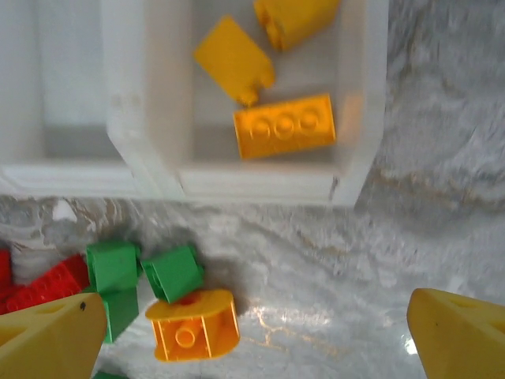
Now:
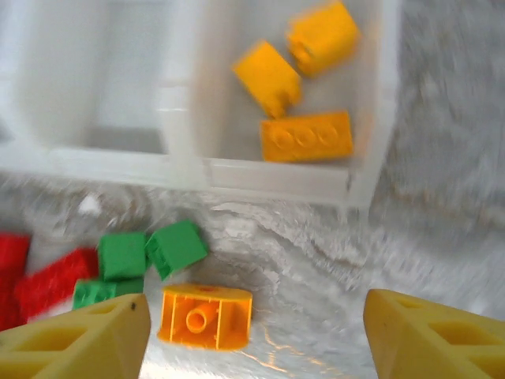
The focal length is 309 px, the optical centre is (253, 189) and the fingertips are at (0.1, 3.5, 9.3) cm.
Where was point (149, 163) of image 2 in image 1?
[115, 177]
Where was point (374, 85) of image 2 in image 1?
[360, 86]
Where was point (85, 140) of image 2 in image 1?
[38, 143]
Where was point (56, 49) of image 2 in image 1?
out of view
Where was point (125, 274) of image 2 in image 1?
[118, 287]
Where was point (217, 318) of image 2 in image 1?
[203, 332]
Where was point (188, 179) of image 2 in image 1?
[161, 190]
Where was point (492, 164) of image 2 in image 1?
[483, 138]
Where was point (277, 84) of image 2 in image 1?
[246, 75]
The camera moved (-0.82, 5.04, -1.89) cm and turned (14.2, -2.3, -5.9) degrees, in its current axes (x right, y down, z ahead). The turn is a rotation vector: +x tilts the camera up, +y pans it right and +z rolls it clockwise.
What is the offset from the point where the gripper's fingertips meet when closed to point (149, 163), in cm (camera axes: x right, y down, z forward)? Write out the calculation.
Same point in image 1: (115, 177)
Lens distortion: small
Corrected for the turn = (115, 177) rotated by (-14.2, 2.3, 5.9) degrees = (126, 240)
Shift in y = 240 - 163 = 77 px
Pixels from centre = 240 - 189 = 51 px
Depth = (focal length * move down - pixels from centre * move ahead) / shift = (309 * 5.04 - 51 * (-1.89)) / 77 = (1557.36 - (-96.39)) / 77 = 1653.75 / 77 = 21.5 cm
Right of the camera = (x - centre x) * depth / focal length = (149 - 253) * 21.5 / 309 = -7.2 cm
Down from the camera = (y - centre y) * depth / focal length = (163 - 189) * 21.5 / 309 = -1.8 cm
Offset = (right, down, depth) - fingertips = (-7.2, -1.8, 21.5) - (0.1, 3.5, 9.3) = (-7.3, -5.3, 12.2) cm
If I closed now, would that point be between the fingertips? no
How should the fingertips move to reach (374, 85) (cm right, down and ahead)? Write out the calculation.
Same point in image 1: (360, 86)
Lens distortion: small
Corrected for the turn = (360, 86) rotated by (-14.2, 2.3, 5.9) degrees = (375, 177)
Shift in y = 177 - 85 = 92 px
Pixels from centre = 177 - 189 = -12 px
Depth = (focal length * move down - pixels from centre * move ahead) / shift = (309 * 5.04 - (-12) * (-1.89)) / 92 = (1557.36 - 22.68) / 92 = 1534.68 / 92 = 16.7 cm
Right of the camera = (x - centre x) * depth / focal length = (374 - 253) * 16.7 / 309 = 6.5 cm
Down from the camera = (y - centre y) * depth / focal length = (85 - 189) * 16.7 / 309 = -5.6 cm
Offset = (right, down, depth) - fingertips = (6.5, -5.6, 16.7) - (0.1, 3.5, 9.3) = (6.4, -9.1, 7.4) cm
If I closed now, would that point be between the fingertips? no
